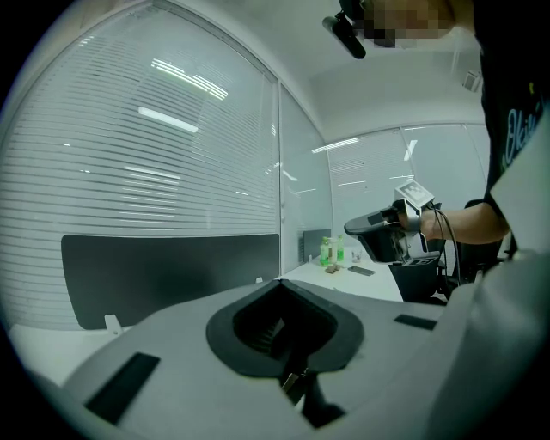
Give me the range from the camera to the point at (217, 222). Measure in millimeters. Tell me briefly. The range from the camera to the point at (217, 222) is 462 millimetres.
From where the camera is, is the point at (364, 144) the more distant one compared to the point at (229, 131)? Reply YES or NO. YES
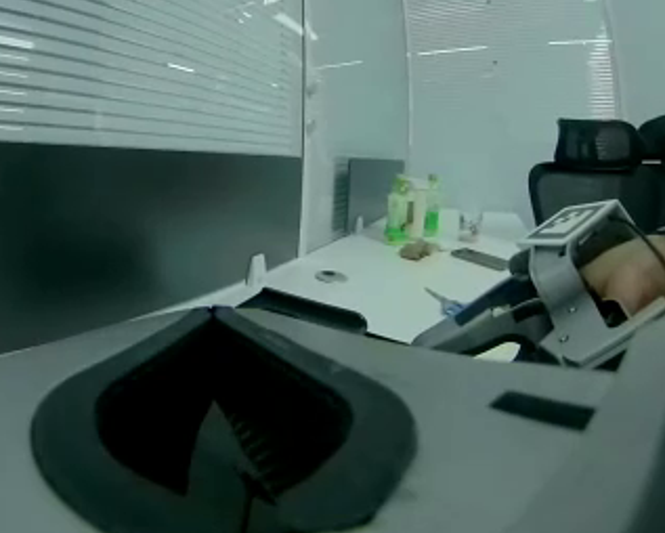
Give me the range from the camera to the box at (315, 307). Measure in millimeters. Tell me briefly. The range from the camera to the box at (315, 307) is 402 millimetres.
From where the camera is, is the point at (120, 204) the more distant one compared to the point at (431, 187)? Reply YES or NO. NO
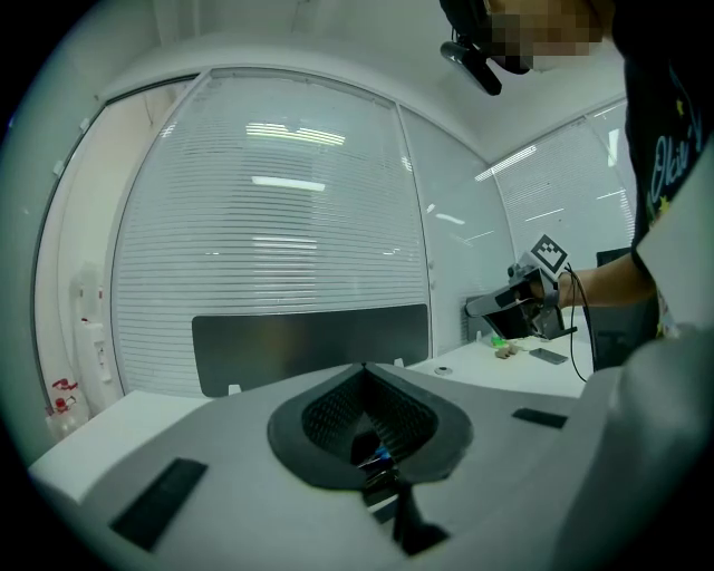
Give me the range from the camera to the point at (317, 210). Measure in millimeters. Tell me briefly. The range from the camera to the point at (317, 210) is 564 millimetres.
From where the camera is, is the dark screen at (310, 341) the more distant one compared to the point at (346, 398)? Reply YES or NO. YES
